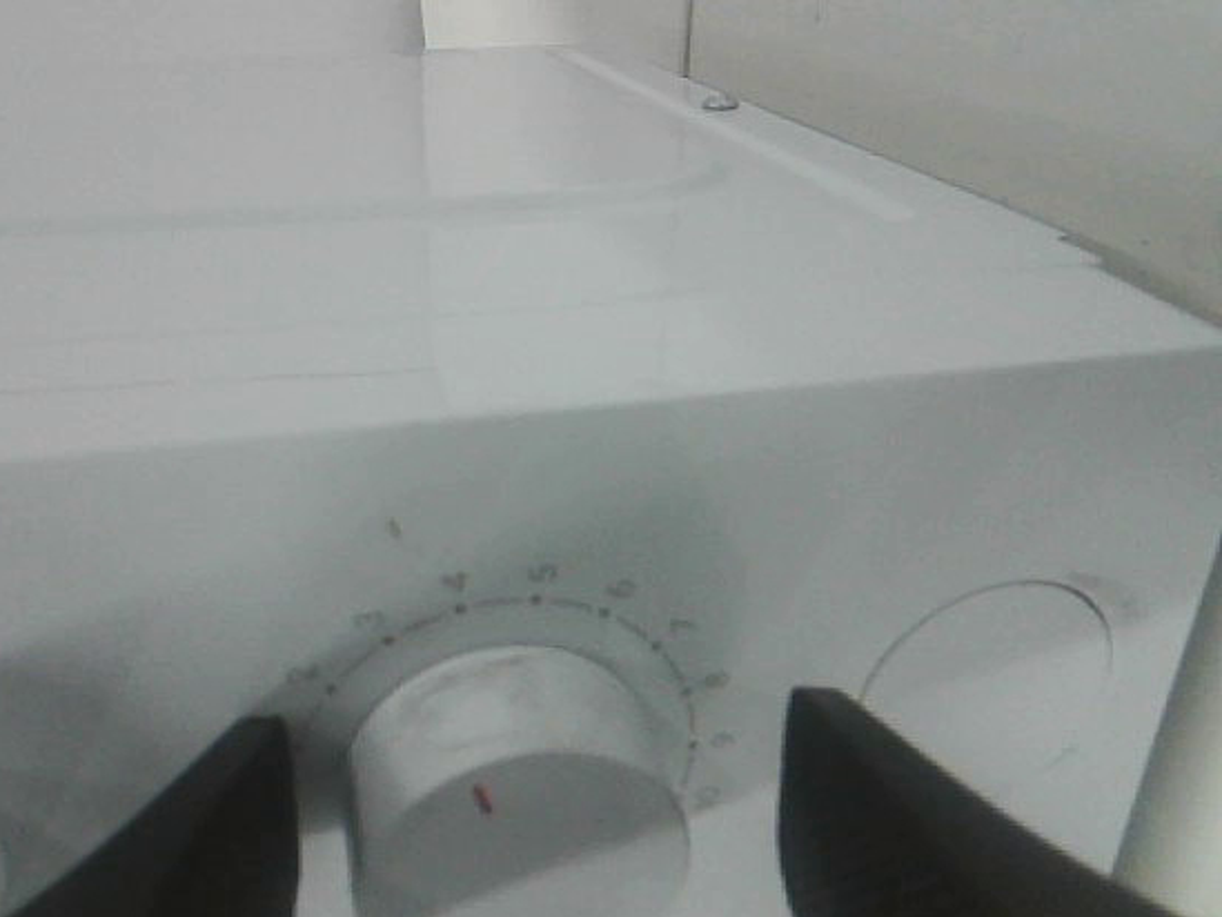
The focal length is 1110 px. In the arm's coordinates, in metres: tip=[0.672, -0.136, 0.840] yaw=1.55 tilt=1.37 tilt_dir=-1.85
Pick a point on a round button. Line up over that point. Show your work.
Round button: pixel (1013, 671)
Going straight down, the gripper lands at: (512, 783)
Gap right in the picture ≈ -0.005 m, ignoring height (the point only appears right of the landing spot because of the viewpoint)
Gap up in the picture ≈ 0.008 m
Picture right, in the arm's axes = (cos(yaw), sin(yaw)) = (cos(1.55), sin(1.55)) = (0.021, 1.000)
Picture up, in the arm's axes = (-sin(yaw), cos(yaw)) = (-1.000, 0.021)
Move = gap right × picture right + gap up × picture up = -0.005 × (0.021, 1.000) + 0.008 × (-1.000, 0.021) = (-0.008, -0.005) m
Goal = tip + move = (0.672, -0.136) + (-0.008, -0.005) = (0.664, -0.141) m
Distance to move = √((-0.008)² + (-0.005)²) = 0.009 m
Lined up before moving (within 0.02 m)? 0.009 < 0.02, so yes
